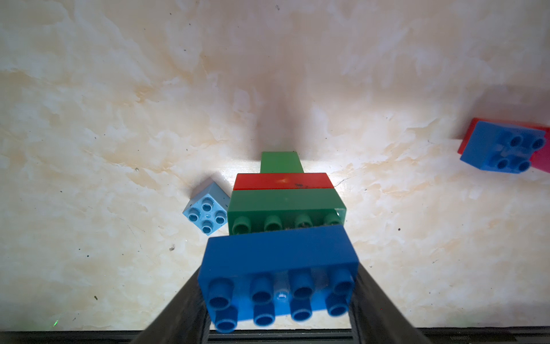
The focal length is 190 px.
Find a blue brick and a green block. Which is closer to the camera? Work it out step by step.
Blue brick: pixel (268, 275), depth ≈ 7.4 cm
Green block: pixel (260, 210), depth ≈ 10.0 cm
Depths: 7.4 < 10.0
Closer to the camera: blue brick
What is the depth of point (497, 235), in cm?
23.0
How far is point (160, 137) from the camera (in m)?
0.160
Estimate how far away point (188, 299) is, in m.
0.065
